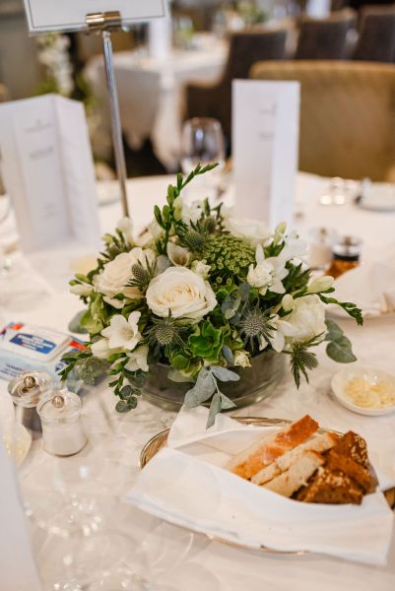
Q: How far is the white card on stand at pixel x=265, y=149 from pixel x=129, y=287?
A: 0.488 m
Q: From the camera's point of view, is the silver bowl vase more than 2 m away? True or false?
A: false
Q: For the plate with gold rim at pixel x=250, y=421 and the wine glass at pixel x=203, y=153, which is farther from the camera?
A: the wine glass
